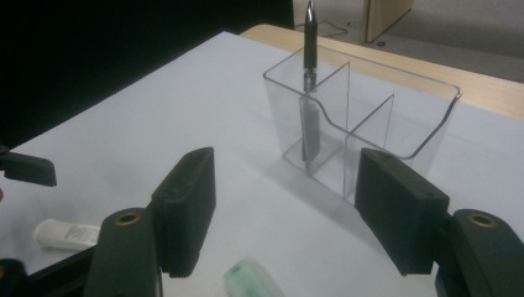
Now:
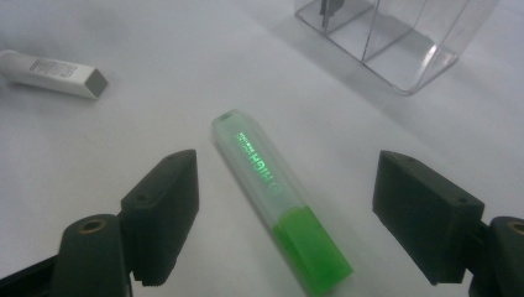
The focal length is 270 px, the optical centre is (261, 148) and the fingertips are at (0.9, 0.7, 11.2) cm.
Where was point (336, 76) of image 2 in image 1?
[324, 212]
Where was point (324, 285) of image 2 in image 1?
out of view
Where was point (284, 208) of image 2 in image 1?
out of view
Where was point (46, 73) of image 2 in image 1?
[78, 240]
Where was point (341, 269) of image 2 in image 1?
out of view
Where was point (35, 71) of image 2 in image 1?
[68, 239]
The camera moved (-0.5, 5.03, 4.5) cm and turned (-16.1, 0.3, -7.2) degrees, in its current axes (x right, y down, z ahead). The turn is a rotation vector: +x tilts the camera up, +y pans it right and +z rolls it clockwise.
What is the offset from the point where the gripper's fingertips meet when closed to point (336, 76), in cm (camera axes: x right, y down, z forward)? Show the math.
Same point in image 1: (324, 212)
Lens distortion: small
Without the rotation = (324, 212) rotated by (16.1, -0.3, 7.2) degrees = (317, 142)
Parallax in y = 142 - 76 = 66 px
Pixels from centre = 142 - 148 = -6 px
Depth = (focal length * move down - pixels from centre * move ahead) / parallax = (270 * 5.03 - (-6) * 4.5) / 66 = (1358.1 - (-27)) / 66 = 1385.1 / 66 = 21.0 cm
Right of the camera = (x - centre x) * depth / focal length = (336 - 261) * 21.0 / 270 = 5.8 cm
Down from the camera = (y - centre y) * depth / focal length = (76 - 148) * 21.0 / 270 = -5.6 cm
From the fingertips = (right, down, depth) - fingertips = (5.8, -5.6, 21.0) - (0.9, 0.7, 11.2) = (4.9, -6.3, 9.8) cm
Is that point where the fingertips would close? no
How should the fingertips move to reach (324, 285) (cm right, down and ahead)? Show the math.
Same point in image 1: out of view, so can't triangulate
Estimated depth: about 12.6 cm
Right of the camera = (x - centre x) * depth / focal length = (324 - 261) * 12.6 / 270 = 2.9 cm
Down from the camera = (y - centre y) * depth / focal length = (285 - 148) * 12.6 / 270 = 6.4 cm
From the fingertips = (right, down, depth) - fingertips = (2.9, 6.4, 12.6) - (0.9, 0.7, 11.2) = (2.0, 5.7, 1.4) cm
Is that point where the fingertips would close? no
